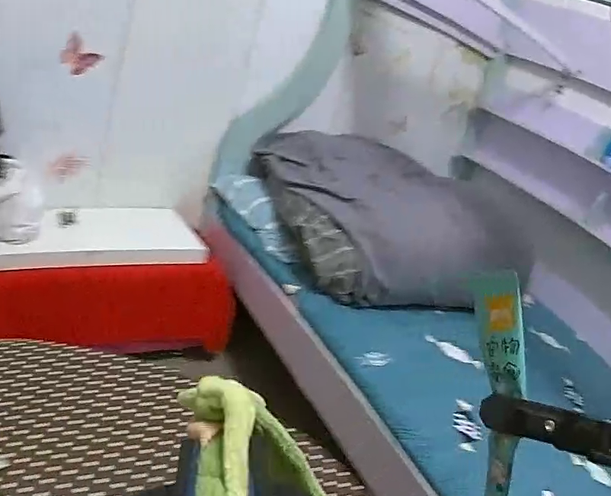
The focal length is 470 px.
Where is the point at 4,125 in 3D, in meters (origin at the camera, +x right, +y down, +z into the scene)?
(-0.840, -0.400, 1.133)

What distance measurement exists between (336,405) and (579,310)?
1.222 m

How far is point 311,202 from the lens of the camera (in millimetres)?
1263

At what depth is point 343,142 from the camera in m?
1.595

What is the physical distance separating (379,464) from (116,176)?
1143 millimetres

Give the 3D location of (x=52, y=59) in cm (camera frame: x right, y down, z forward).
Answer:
(-68.4, -58.0, 113.2)

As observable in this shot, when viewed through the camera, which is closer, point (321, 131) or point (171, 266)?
point (171, 266)

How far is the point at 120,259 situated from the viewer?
3.933ft

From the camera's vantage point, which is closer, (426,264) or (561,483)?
(561,483)

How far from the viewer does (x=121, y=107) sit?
131.3cm

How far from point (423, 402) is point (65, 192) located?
1189 millimetres

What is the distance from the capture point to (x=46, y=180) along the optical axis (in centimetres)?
128.0

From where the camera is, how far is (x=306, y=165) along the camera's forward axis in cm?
142.3

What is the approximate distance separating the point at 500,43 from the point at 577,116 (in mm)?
499

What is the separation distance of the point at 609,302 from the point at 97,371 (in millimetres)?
1783

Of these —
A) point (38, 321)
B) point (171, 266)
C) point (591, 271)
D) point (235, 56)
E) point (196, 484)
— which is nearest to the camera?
point (196, 484)

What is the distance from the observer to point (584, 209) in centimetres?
159.4

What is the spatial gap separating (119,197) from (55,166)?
9.43 inches

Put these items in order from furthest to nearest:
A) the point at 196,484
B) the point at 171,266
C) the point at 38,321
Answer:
the point at 171,266, the point at 38,321, the point at 196,484

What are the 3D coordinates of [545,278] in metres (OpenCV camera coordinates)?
(1.007, 0.081, 1.771)

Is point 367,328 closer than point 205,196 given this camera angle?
Yes

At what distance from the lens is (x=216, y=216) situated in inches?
61.59

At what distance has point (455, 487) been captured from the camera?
73.4 cm
